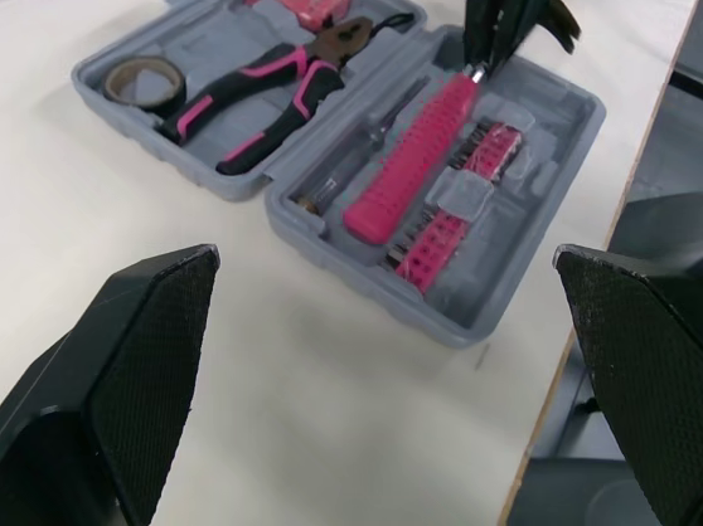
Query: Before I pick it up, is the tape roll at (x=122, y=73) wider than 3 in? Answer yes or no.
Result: no
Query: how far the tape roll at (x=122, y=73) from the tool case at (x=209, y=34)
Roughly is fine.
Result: Straight line: 2 in.
